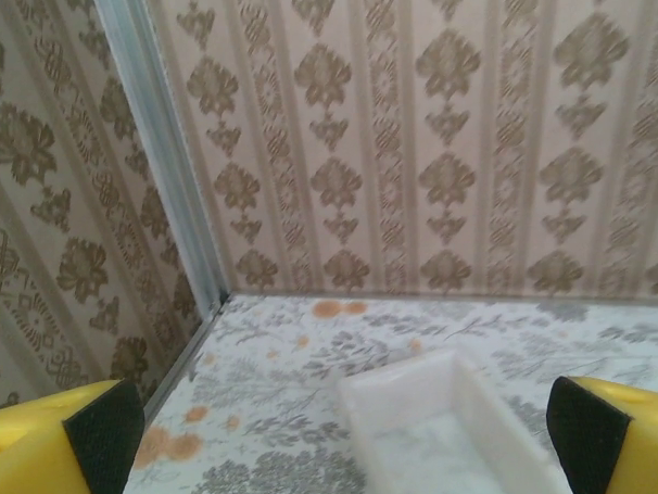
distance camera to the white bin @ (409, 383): 0.386 meters
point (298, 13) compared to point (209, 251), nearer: Point (298, 13)
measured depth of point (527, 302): 0.545 meters
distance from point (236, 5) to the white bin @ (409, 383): 0.444 meters
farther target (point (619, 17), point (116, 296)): Point (116, 296)
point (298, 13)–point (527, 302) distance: 0.449 meters
